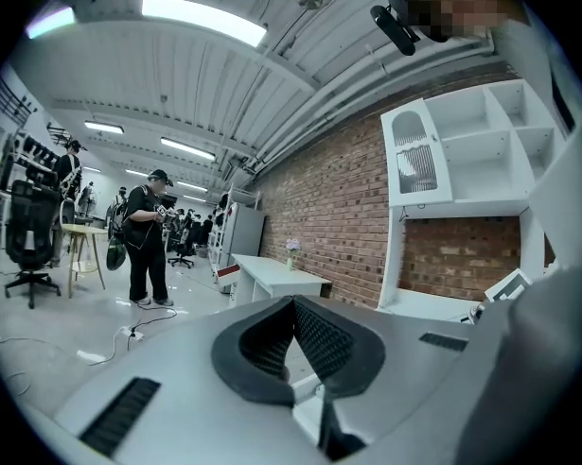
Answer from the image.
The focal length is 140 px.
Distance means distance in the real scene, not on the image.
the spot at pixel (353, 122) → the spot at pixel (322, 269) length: 1.63 m
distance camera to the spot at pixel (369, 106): 1.11 m
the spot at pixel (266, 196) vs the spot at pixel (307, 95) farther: The spot at pixel (266, 196)
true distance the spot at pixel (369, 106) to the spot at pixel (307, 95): 0.86 m
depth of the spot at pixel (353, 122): 1.28 m
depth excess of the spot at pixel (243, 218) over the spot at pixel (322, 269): 0.96 m
